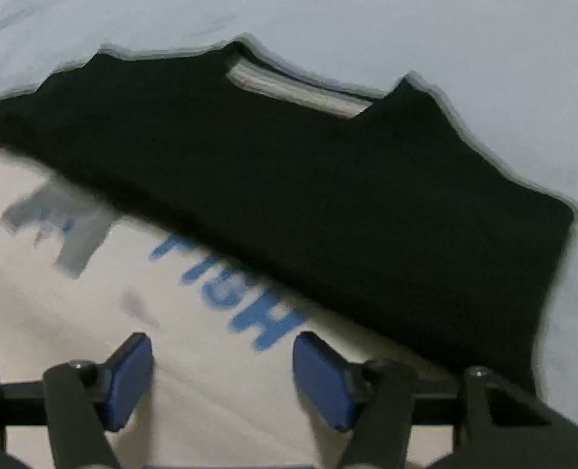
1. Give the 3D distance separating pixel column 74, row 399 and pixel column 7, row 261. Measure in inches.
6.4 inches
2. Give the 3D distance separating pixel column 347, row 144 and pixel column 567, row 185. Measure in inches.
5.9 inches
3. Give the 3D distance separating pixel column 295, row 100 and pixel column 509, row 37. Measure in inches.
11.8 inches
